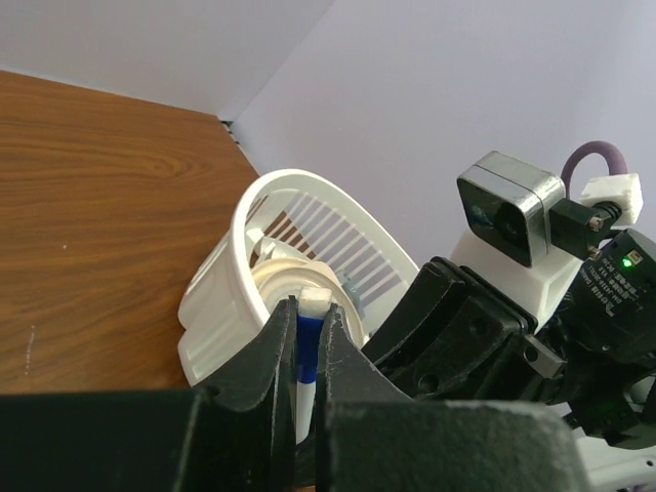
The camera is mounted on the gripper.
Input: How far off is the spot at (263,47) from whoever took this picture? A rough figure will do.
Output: 77 centimetres
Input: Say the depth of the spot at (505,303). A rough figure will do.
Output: 18 centimetres
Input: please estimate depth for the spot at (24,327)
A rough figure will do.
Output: 35 centimetres
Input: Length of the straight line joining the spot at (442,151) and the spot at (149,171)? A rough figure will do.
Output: 50 centimetres
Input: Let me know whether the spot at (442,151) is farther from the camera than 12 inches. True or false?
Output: True
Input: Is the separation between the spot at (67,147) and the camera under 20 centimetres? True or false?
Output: False
